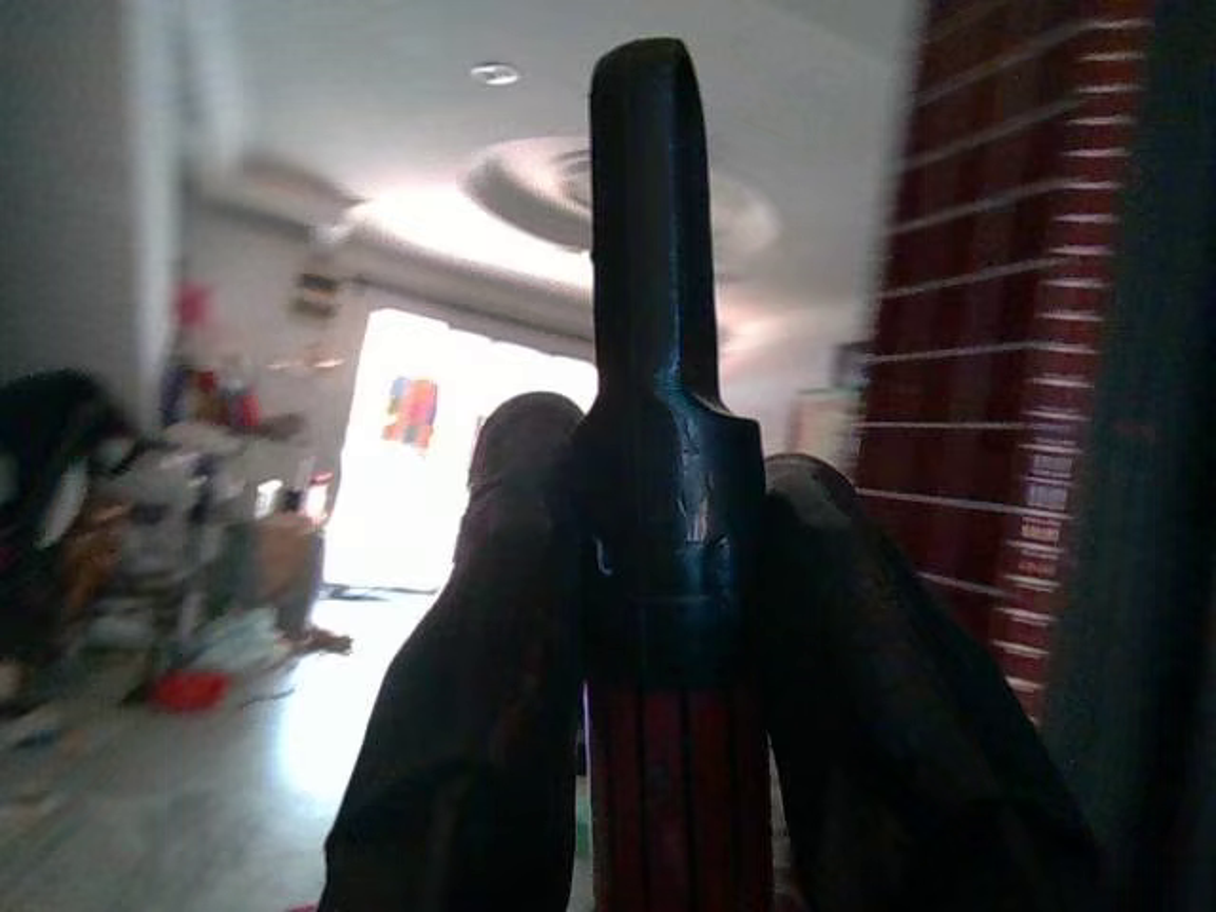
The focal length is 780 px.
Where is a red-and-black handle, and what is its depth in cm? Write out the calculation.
Position in the image: (669, 466)
Endpoints: (578, 478), (762, 474)
Span in the image = sqrt((762 - 578)^2 + (478 - 474)^2) = 184 px
Actual span: about 2.0 cm
Distance = focal length * actual span / span in the image = 780 * 2.0 / 184 = 8.5 cm
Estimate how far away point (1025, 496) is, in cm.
47.1
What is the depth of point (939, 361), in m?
0.54
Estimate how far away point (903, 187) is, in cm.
59.3
